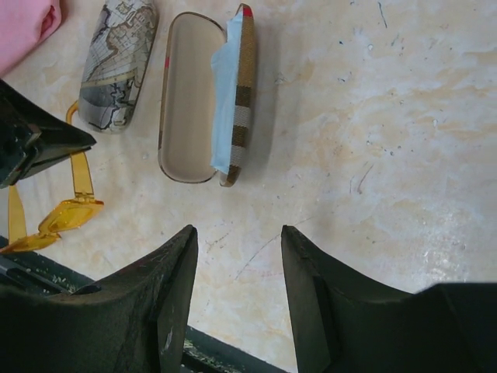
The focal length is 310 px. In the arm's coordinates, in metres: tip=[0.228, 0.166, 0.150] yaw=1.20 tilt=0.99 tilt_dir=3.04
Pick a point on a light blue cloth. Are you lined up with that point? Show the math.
Light blue cloth: pixel (224, 93)
Where the gripper would land if it went straight down: (300, 221)
Offset right in the image ~ -0.062 m
Offset up in the image ~ 0.116 m
Image right, in the arm's axes = (cos(yaw), sin(yaw)) = (cos(1.20), sin(1.20)) = (0.362, 0.932)
Image up, in the arm's axes = (-sin(yaw), cos(yaw)) = (-0.932, 0.362)
Move = offset right * image right + offset up * image up = -0.062 * (0.362, 0.932) + 0.116 * (-0.932, 0.362) = (-0.131, -0.016) m
Target = tip + move = (0.228, 0.166) + (-0.131, -0.016) = (0.097, 0.150) m
Length of the move = sqrt((-0.131)**2 + (-0.016)**2) = 0.132 m
Lined up (within 0.02 m)? 0.132 >= 0.02, so no
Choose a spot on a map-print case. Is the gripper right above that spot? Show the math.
Map-print case: pixel (116, 61)
Where the gripper would land if it went straight down: (300, 221)
Offset right in the image ~ -0.186 m
Offset up in the image ~ 0.166 m
Image right, in the arm's axes = (cos(yaw), sin(yaw)) = (cos(1.20), sin(1.20)) = (0.362, 0.932)
Image up, in the arm's axes = (-sin(yaw), cos(yaw)) = (-0.932, 0.362)
Move = offset right * image right + offset up * image up = -0.186 * (0.362, 0.932) + 0.166 * (-0.932, 0.362) = (-0.222, -0.113) m
Target = tip + move = (0.228, 0.166) + (-0.222, -0.113) = (0.006, 0.053) m
Length of the move = sqrt((-0.222)**2 + (-0.113)**2) = 0.249 m
Lined up (within 0.02 m)? 0.249 >= 0.02, so no
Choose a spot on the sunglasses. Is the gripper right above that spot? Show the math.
Sunglasses: pixel (67, 217)
Where the gripper would land if it went straight down: (300, 221)
Offset right in the image ~ -0.235 m
Offset up in the image ~ 0.000 m
Image right, in the arm's axes = (cos(yaw), sin(yaw)) = (cos(1.20), sin(1.20)) = (0.362, 0.932)
Image up, in the arm's axes = (-sin(yaw), cos(yaw)) = (-0.932, 0.362)
Move = offset right * image right + offset up * image up = -0.235 * (0.362, 0.932) + 0.000 * (-0.932, 0.362) = (-0.085, -0.219) m
Target = tip + move = (0.228, 0.166) + (-0.085, -0.219) = (0.143, -0.053) m
Length of the move = sqrt((-0.085)**2 + (-0.219)**2) = 0.235 m
Lined up (within 0.02 m)? 0.235 >= 0.02, so no
